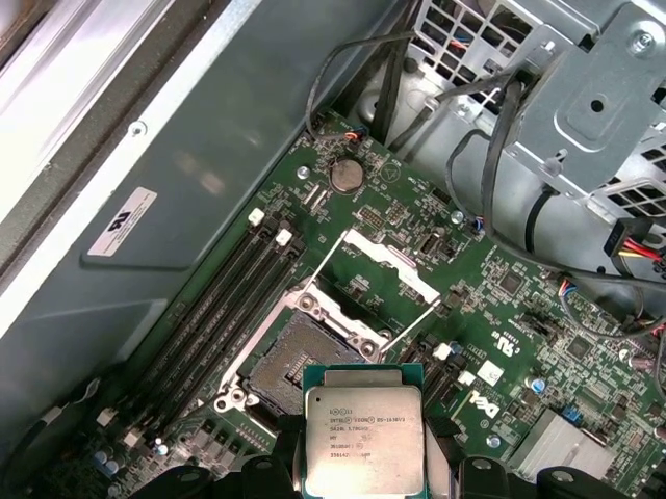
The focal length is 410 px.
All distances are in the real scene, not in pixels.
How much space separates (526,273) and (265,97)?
7.40 inches

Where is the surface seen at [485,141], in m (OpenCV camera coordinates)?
(0.101, -0.075, 0.273)

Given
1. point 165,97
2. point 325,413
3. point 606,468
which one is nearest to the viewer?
point 165,97

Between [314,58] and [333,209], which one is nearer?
[314,58]

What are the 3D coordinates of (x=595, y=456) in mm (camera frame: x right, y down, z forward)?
(157, 121, 244)

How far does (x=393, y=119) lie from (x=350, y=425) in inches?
8.18

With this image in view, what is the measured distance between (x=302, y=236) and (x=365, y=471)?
0.15 m

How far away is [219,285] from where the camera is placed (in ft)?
0.84

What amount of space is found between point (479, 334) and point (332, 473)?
0.492ft

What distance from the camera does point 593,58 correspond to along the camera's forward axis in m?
0.18

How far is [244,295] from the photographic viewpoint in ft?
0.84

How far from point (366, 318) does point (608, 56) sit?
180 millimetres

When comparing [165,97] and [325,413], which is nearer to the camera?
[165,97]

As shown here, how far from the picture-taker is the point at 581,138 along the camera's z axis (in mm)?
178

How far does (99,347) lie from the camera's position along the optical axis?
0.21m

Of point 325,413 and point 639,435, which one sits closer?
point 325,413

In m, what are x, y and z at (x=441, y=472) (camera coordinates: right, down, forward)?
(0.032, 0.065, 0.122)

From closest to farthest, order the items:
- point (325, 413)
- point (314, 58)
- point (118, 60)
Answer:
point (325, 413)
point (314, 58)
point (118, 60)

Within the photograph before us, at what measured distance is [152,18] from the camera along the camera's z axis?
285 mm

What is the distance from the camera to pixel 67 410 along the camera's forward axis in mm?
224

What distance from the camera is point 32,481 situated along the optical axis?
0.24 m

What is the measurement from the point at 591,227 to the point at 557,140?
12.3cm

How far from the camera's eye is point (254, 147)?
215 mm
